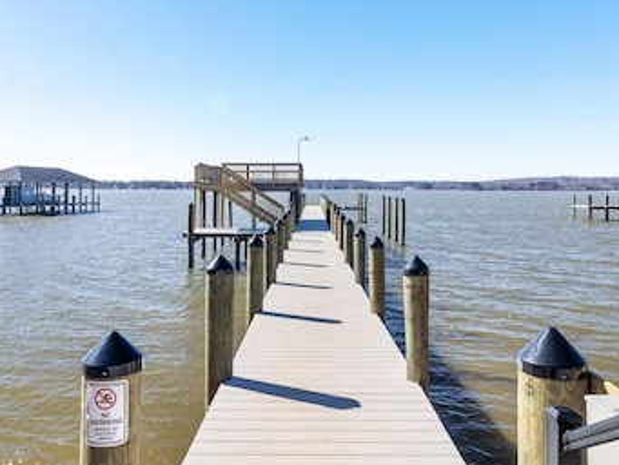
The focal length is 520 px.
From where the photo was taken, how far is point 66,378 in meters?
8.79

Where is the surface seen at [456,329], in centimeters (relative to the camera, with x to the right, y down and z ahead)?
(323, 211, 1156)

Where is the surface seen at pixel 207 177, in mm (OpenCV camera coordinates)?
(-4065, -2246, 20384)

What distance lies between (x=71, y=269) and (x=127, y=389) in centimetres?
1862

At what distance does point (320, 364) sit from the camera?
6399 millimetres

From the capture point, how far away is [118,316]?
42.1 ft

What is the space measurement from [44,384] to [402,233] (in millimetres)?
22348

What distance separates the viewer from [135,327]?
1188 centimetres

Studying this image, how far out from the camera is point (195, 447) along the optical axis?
4.40 metres

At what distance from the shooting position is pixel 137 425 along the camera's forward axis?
9.47 ft

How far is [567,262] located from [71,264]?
782 inches

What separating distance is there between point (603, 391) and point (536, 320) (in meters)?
10.5

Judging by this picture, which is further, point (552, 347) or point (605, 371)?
point (605, 371)

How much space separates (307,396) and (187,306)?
9292 mm

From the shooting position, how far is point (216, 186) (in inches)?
796

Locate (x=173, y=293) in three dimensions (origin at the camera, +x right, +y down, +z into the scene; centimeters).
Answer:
(-414, 180, 1574)

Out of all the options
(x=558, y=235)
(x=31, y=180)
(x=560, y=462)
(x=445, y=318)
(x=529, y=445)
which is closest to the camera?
(x=560, y=462)

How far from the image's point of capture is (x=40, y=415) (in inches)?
296

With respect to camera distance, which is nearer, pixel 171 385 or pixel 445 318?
pixel 171 385

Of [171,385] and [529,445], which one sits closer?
[529,445]

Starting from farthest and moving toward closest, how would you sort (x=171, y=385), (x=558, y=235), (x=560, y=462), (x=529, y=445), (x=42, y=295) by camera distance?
(x=558, y=235), (x=42, y=295), (x=171, y=385), (x=529, y=445), (x=560, y=462)

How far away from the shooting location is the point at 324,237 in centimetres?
2041

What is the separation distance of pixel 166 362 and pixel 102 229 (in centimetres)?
3018
